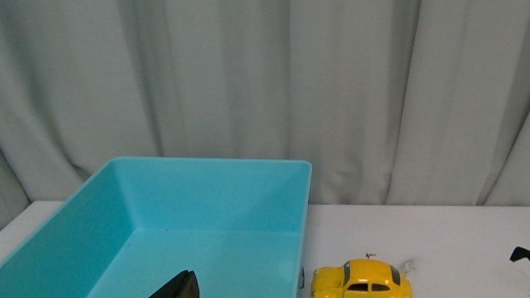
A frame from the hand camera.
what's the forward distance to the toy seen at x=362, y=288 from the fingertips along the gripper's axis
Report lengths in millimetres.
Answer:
Estimated 230 millimetres.
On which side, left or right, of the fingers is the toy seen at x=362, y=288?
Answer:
From what I can see, right.
